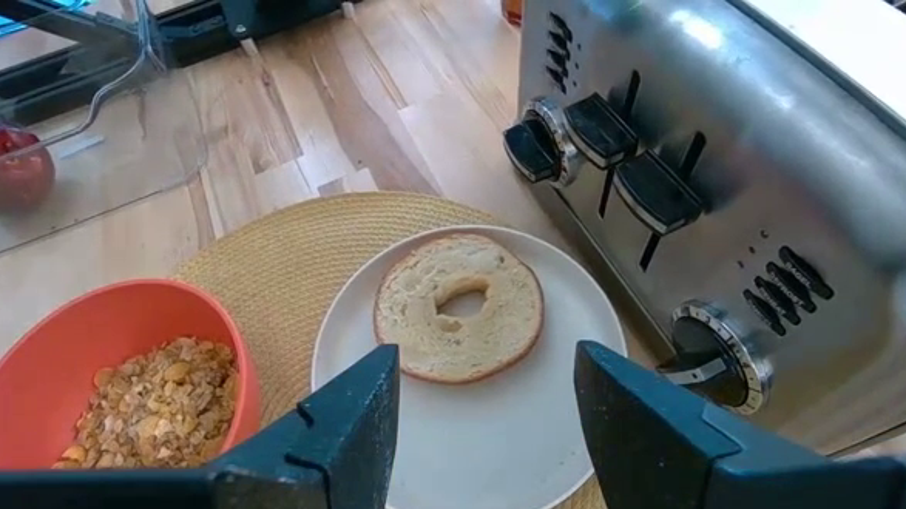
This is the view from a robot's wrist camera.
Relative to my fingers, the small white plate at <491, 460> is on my right.
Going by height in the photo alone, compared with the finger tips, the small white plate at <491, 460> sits lower.
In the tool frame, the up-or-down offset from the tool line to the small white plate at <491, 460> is 13.7 cm down.
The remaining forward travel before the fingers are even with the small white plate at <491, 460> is 13.0 cm.
